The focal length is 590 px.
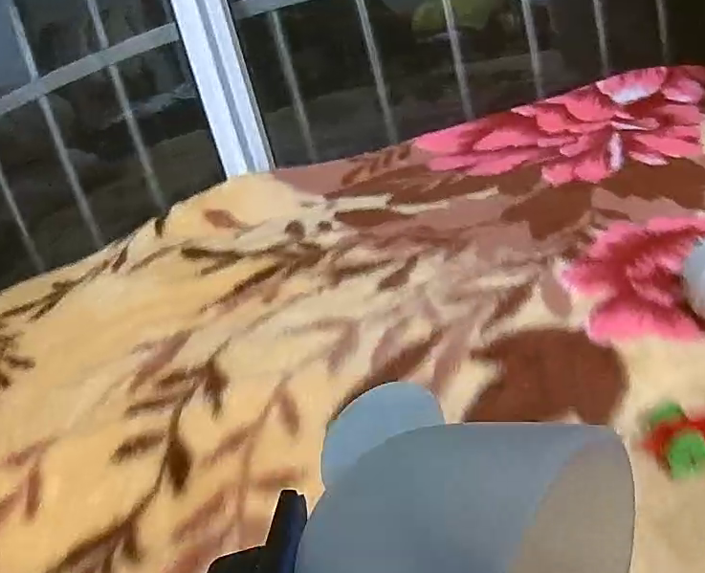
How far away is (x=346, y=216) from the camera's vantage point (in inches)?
21.87

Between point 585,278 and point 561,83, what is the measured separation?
0.512 m

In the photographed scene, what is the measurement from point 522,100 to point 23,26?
699mm

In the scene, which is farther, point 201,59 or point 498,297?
point 201,59

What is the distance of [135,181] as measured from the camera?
0.782 metres

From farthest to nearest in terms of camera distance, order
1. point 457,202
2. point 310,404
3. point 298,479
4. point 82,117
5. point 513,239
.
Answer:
1. point 82,117
2. point 457,202
3. point 513,239
4. point 310,404
5. point 298,479

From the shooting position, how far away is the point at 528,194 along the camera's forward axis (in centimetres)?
52.5

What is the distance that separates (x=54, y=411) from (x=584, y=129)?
0.594 metres

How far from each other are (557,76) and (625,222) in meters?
0.422

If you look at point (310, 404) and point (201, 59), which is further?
point (201, 59)

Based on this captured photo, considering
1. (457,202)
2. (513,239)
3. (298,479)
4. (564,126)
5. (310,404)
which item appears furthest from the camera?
(564,126)

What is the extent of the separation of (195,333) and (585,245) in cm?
30.0

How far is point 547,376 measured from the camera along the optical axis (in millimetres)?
315

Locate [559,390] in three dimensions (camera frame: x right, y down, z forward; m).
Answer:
(0.113, 0.055, 0.304)

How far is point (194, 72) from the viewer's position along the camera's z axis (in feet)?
1.986

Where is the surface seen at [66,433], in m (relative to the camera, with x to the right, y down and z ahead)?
(-0.189, 0.092, 0.348)

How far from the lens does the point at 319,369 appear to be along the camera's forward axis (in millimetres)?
358

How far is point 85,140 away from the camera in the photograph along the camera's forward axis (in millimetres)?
745

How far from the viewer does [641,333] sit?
325 mm

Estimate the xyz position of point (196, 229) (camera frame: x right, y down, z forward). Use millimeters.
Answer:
(-164, -63, 607)

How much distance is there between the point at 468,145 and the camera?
0.648 metres

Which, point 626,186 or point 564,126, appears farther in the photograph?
point 564,126

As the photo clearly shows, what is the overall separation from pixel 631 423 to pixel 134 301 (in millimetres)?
420
